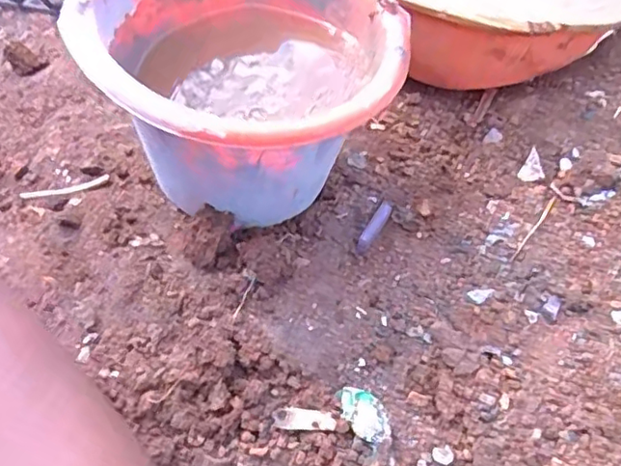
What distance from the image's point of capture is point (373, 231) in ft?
2.049

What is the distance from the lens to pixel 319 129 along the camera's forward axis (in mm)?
457

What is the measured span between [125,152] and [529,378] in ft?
1.560

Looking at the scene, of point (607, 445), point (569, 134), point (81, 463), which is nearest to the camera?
point (81, 463)

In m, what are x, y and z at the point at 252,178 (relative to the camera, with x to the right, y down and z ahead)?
(-0.050, -0.047, 0.542)

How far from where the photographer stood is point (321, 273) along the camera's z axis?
58.9 centimetres

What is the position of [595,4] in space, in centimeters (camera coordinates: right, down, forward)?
(44.4, -35.2, 94.3)

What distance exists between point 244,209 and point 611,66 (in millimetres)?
564

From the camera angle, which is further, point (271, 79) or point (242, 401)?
point (271, 79)

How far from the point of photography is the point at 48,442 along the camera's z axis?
214mm

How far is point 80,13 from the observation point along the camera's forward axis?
1.637ft

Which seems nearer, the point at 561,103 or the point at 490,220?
the point at 490,220

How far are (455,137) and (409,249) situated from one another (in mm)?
198

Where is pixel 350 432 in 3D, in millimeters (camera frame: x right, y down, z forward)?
(33, 160, 471)

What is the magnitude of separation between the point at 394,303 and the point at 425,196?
16.6 cm

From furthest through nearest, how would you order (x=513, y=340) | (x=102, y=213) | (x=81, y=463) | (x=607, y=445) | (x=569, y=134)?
(x=569, y=134)
(x=102, y=213)
(x=513, y=340)
(x=607, y=445)
(x=81, y=463)

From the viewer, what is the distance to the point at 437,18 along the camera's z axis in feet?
2.215

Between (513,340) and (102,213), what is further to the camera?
(102,213)

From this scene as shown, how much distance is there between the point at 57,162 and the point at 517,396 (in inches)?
20.68

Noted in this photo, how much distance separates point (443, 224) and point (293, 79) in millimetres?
219

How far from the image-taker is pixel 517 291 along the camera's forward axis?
58.3cm

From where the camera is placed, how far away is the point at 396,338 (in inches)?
21.33

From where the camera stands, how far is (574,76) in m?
0.811
